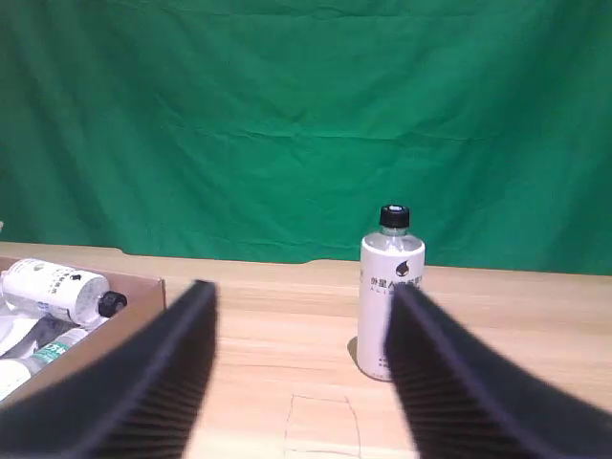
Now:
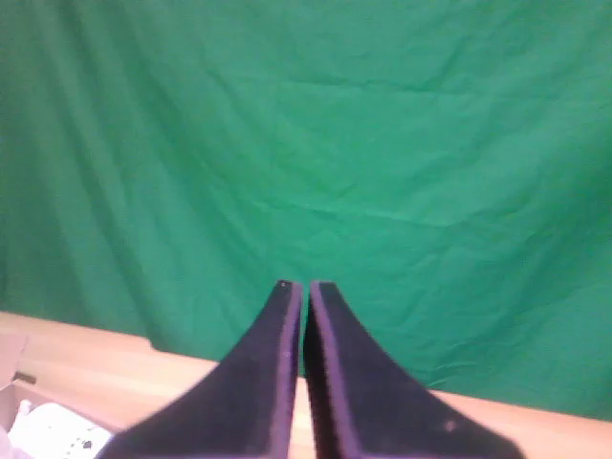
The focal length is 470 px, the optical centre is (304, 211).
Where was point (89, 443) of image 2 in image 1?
[78, 276]
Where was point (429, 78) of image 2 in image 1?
[368, 0]
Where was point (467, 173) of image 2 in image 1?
[407, 87]
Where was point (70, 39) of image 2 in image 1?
out of view
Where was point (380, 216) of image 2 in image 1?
[333, 136]
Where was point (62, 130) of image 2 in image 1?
[18, 76]
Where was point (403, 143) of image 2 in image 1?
[349, 64]
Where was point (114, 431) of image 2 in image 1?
[101, 275]
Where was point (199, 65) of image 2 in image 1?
[154, 0]
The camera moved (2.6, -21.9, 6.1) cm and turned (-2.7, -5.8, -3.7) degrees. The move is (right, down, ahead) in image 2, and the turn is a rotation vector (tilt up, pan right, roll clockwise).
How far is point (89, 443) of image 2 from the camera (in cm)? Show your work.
Same point in image 1: (78, 276)
Lens distortion: small
With the camera's turn undone = (78, 276) rotated by (2.7, 5.8, 3.7) degrees = (132, 239)
Shift in y = 239 - 443 = -204 px
Pixels from centre = 239 - 211 = 28 px
Depth = (focal length × move down - pixels from centre × move ahead) / shift = (470 × (-21.9) - 28 × 6.1) / (-204) = (-10293 - 170.8) / (-204) = -10463.8 / (-204) = 51.3 cm
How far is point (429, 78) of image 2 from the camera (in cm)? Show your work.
Same point in image 1: (368, 0)
Lens distortion: small
With the camera's turn undone = (368, 0) rotated by (2.7, 5.8, 3.7) degrees = (434, -26)
Shift in y = -26 - 78 = -104 px
Pixels from centre = -26 - 211 = -237 px
Depth = (focal length × move down - pixels from centre × move ahead) / shift = (470 × (-21.9) - (-237) × 6.1) / (-104) = (-10293 - (-1445.7)) / (-104) = -8847.3 / (-104) = 85.1 cm
